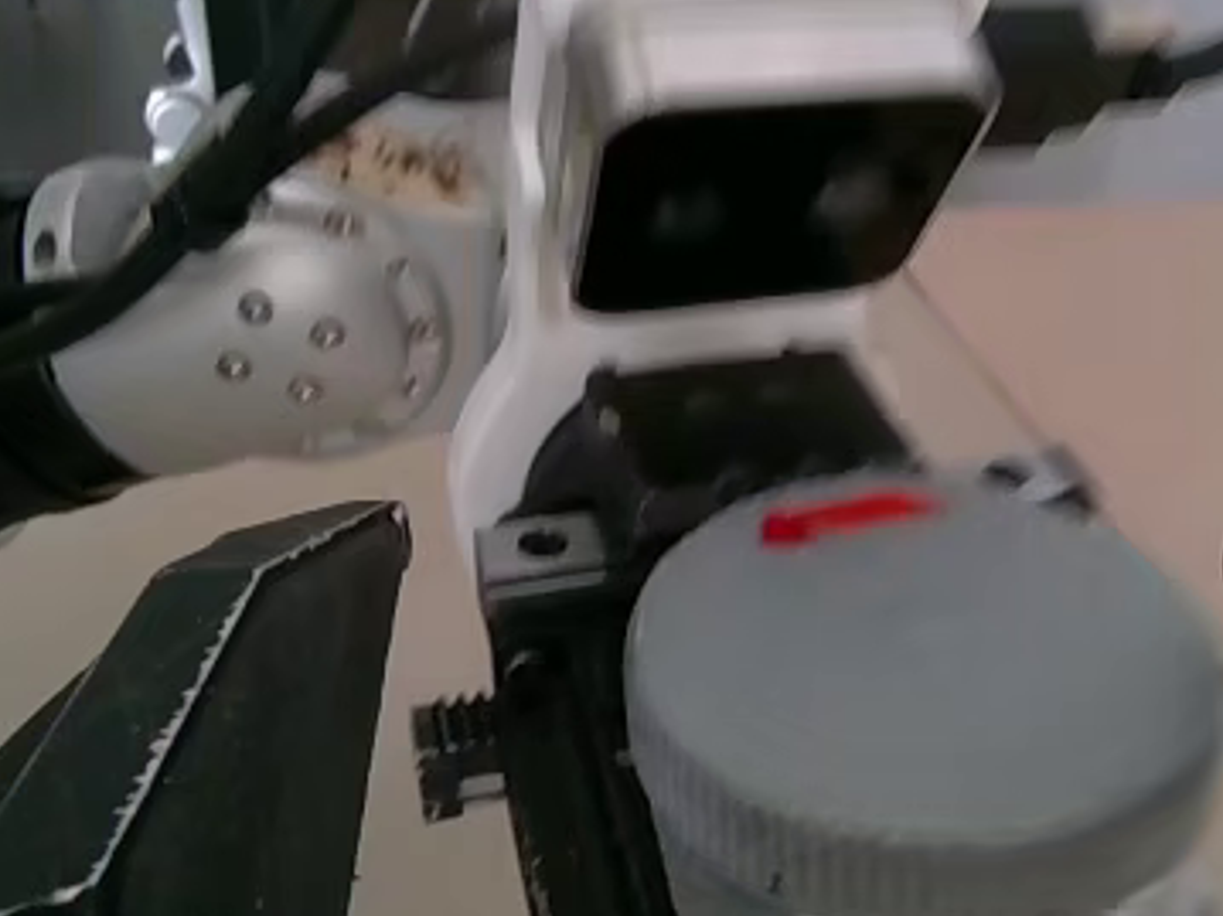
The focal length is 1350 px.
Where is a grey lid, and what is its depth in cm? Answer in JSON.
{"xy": [945, 716], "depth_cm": 9.7}
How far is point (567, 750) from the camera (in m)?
0.132
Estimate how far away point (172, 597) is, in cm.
7.4
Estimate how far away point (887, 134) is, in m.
0.133
